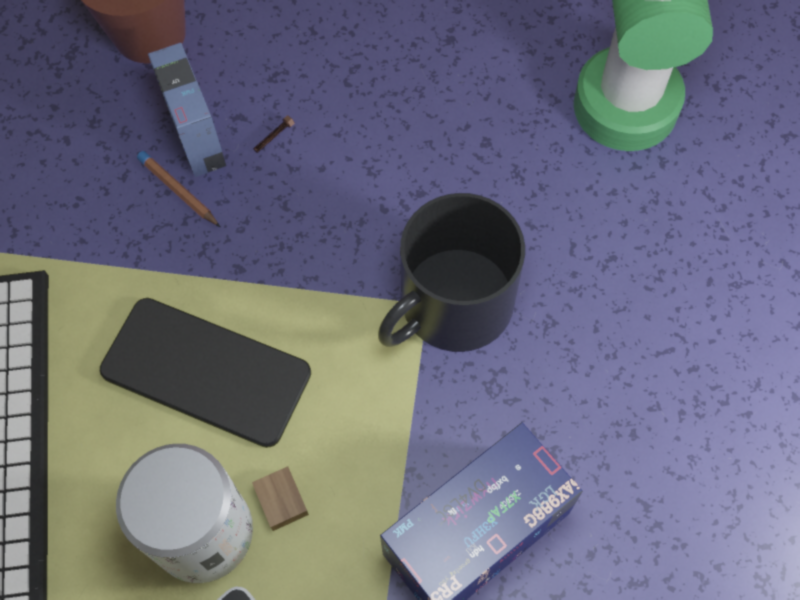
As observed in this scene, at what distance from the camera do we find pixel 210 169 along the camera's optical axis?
0.90 m

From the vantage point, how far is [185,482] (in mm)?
686

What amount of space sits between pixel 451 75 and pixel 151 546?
0.49 metres

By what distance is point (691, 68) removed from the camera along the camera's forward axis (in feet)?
3.10

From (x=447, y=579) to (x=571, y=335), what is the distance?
0.24m

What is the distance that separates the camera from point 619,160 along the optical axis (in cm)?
90.6

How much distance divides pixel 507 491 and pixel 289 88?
42.1 cm

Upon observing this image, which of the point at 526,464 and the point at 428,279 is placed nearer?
the point at 526,464

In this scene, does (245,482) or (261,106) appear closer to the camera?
(245,482)

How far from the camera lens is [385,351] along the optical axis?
0.84 metres

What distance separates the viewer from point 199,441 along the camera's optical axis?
0.81 meters

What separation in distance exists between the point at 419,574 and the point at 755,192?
0.44 m

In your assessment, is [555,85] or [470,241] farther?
[555,85]

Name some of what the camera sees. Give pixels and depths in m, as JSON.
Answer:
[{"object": "box", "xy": [480, 519], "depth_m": 0.712}, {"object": "block", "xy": [280, 498], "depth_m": 0.777}]

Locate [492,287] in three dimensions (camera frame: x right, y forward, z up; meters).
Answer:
(0.074, 0.855, 0.010)

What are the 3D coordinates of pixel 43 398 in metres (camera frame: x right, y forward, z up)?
(-0.272, 0.814, -0.075)

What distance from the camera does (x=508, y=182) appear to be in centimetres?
89.9

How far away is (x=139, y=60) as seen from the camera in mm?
948
